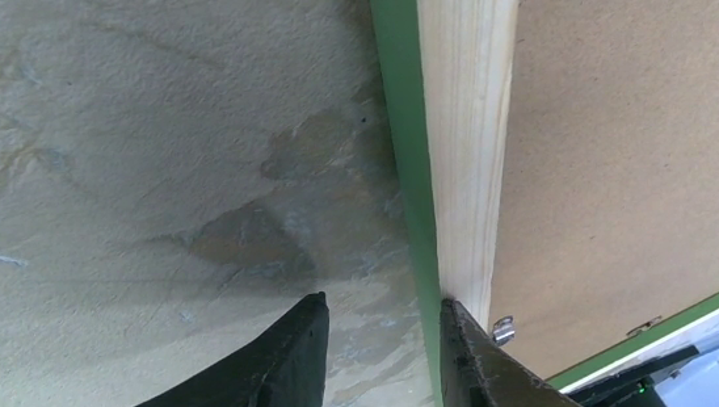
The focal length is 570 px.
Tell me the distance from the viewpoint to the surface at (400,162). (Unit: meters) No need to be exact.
0.12 meters

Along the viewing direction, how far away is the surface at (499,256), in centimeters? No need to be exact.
16 centimeters

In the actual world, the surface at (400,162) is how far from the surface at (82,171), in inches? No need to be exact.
2 inches

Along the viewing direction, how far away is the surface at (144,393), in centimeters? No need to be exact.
16 centimeters

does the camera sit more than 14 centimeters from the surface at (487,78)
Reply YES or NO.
NO

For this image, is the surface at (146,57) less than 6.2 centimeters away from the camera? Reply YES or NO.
NO

